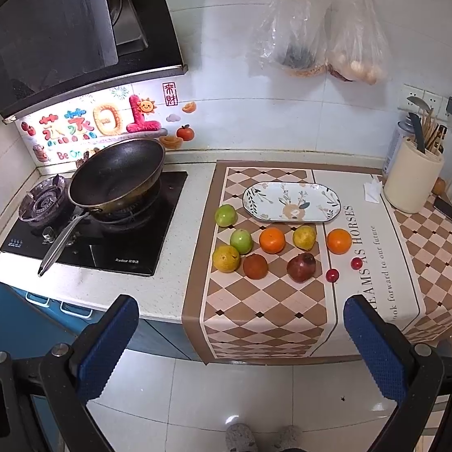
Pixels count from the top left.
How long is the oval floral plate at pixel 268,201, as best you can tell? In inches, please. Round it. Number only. 11
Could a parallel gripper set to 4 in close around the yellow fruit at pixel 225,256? yes
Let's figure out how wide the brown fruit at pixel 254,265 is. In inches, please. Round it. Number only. 2
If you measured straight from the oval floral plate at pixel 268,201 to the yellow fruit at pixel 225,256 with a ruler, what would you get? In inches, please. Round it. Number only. 10
